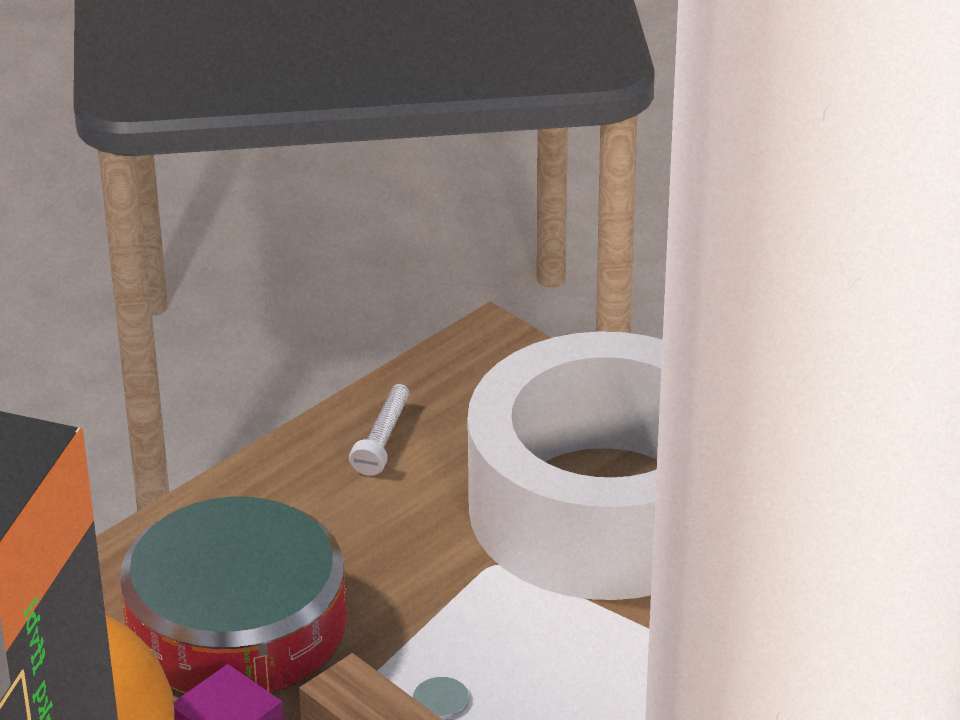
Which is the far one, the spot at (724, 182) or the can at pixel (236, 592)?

The can at pixel (236, 592).

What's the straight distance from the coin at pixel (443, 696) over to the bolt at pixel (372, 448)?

Approximately 13.6 cm.

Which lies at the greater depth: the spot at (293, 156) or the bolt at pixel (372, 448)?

The spot at (293, 156).

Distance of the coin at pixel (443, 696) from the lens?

Approximately 106.5 cm.

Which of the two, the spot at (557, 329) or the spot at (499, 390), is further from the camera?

The spot at (557, 329).

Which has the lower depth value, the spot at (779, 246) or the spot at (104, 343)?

The spot at (779, 246).

